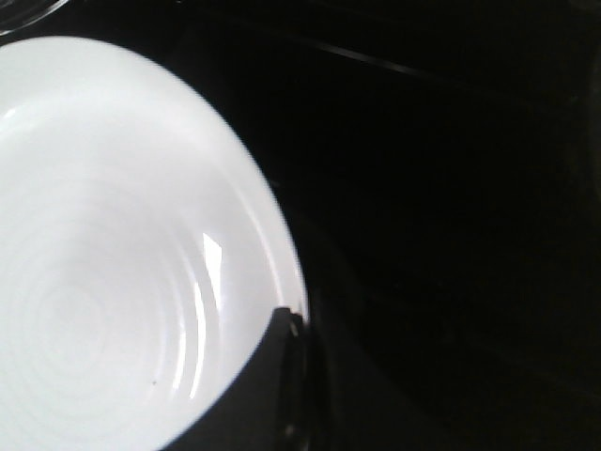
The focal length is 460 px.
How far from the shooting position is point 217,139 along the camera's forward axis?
0.436 ft

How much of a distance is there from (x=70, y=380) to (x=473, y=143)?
0.172 meters

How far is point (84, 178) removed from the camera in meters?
0.142

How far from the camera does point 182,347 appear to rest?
13.4cm

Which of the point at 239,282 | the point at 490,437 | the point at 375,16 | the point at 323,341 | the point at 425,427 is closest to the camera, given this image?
the point at 425,427

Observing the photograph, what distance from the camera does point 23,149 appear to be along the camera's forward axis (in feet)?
0.472

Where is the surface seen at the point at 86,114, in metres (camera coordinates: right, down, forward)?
(-0.063, -0.030, 0.140)

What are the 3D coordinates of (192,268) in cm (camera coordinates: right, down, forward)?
(-3.1, 1.6, 13.6)

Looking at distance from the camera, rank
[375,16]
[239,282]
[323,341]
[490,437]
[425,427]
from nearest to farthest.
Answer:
[425,427] → [323,341] → [239,282] → [490,437] → [375,16]

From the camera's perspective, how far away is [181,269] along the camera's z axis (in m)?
0.136

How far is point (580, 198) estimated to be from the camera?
18.1cm

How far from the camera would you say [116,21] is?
0.856ft

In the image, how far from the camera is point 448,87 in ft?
0.667

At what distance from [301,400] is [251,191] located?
60 mm

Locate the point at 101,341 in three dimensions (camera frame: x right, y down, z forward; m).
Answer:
(-0.057, 0.037, 0.137)

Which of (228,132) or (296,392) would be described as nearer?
(296,392)

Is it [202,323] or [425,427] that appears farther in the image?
[202,323]

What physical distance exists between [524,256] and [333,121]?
98 mm

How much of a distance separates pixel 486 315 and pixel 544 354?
2.3 cm

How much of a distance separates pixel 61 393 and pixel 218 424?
93mm

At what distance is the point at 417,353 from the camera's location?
18.3 cm

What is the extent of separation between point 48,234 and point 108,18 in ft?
0.560
